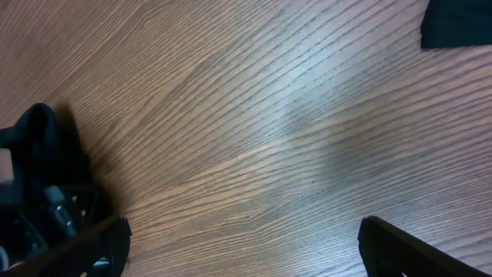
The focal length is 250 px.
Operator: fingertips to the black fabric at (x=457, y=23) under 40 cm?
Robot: Yep.
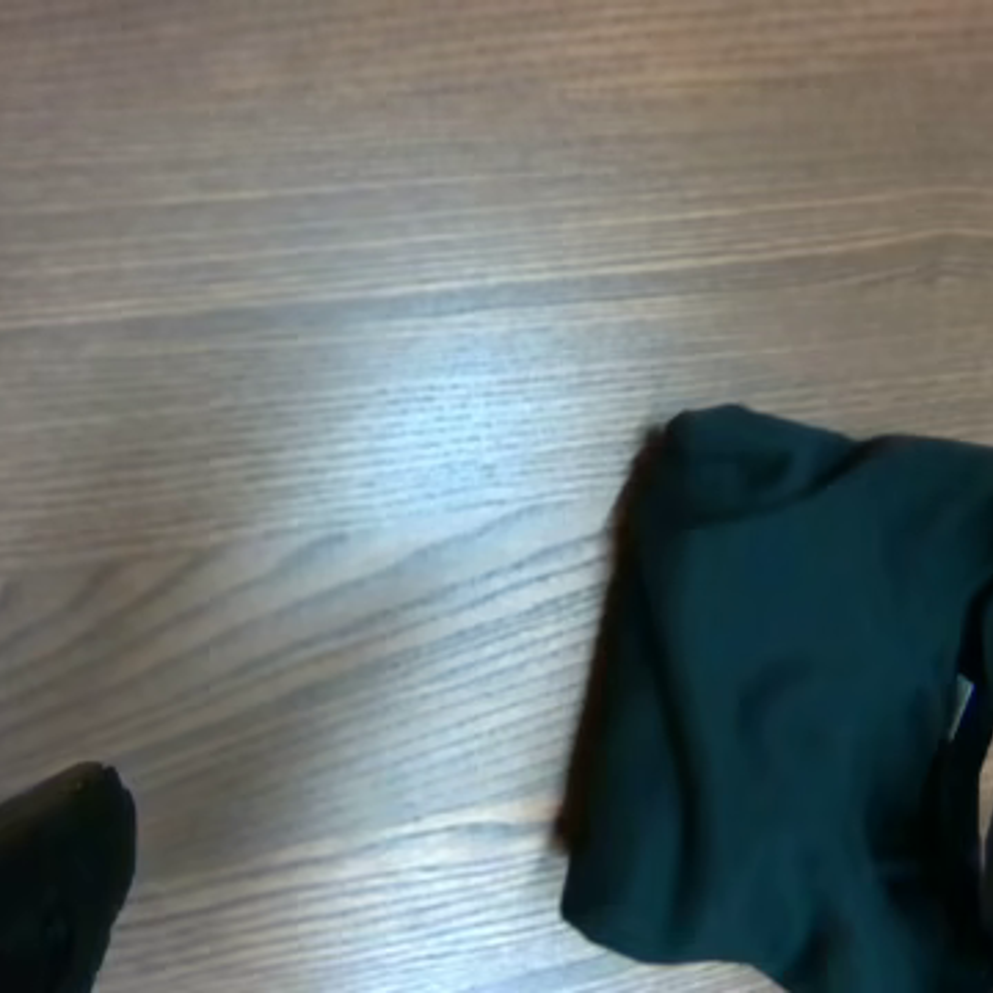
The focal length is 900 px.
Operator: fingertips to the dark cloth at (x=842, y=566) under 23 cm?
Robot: Nope.
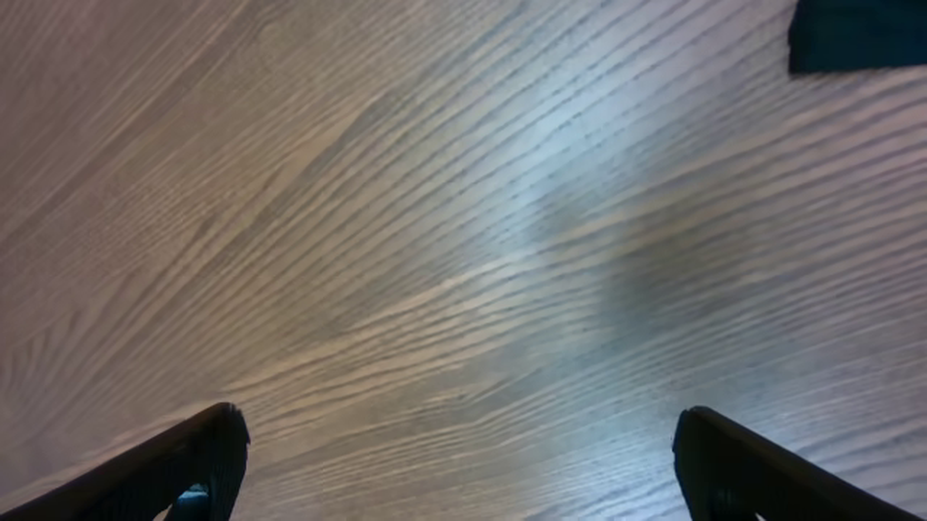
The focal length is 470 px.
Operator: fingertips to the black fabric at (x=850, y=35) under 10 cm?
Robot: Nope.
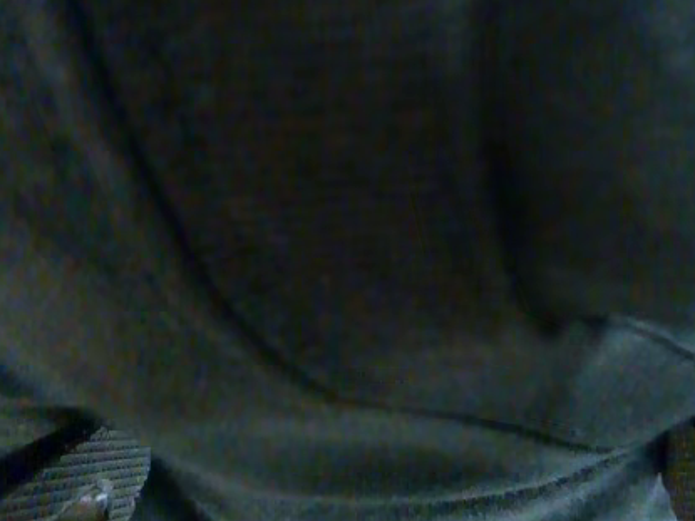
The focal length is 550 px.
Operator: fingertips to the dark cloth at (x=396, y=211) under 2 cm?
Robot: Nope.
